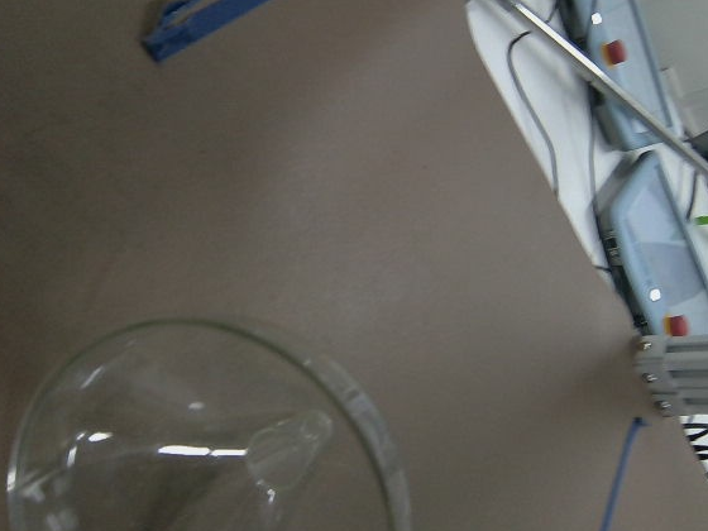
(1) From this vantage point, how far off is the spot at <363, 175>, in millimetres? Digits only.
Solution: 275
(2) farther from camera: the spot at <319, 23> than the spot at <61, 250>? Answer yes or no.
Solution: Yes.
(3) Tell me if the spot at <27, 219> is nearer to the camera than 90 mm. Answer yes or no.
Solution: No.
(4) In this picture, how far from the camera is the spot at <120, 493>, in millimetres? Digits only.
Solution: 193
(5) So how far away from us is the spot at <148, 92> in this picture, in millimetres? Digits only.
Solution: 218
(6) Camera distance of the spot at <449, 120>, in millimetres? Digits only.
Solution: 323
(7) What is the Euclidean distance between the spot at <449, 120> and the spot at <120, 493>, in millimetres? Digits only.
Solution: 239
